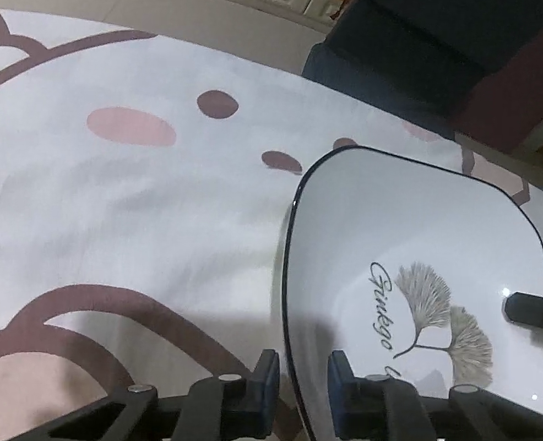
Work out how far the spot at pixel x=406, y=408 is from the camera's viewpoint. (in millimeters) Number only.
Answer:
80
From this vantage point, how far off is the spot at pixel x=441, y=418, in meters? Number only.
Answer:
0.084
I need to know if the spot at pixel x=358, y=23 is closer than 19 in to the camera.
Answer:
Nope
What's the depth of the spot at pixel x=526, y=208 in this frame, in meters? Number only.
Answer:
0.329
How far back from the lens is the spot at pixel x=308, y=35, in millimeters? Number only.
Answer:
1704
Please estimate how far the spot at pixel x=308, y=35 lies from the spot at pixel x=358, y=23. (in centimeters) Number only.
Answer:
93.4
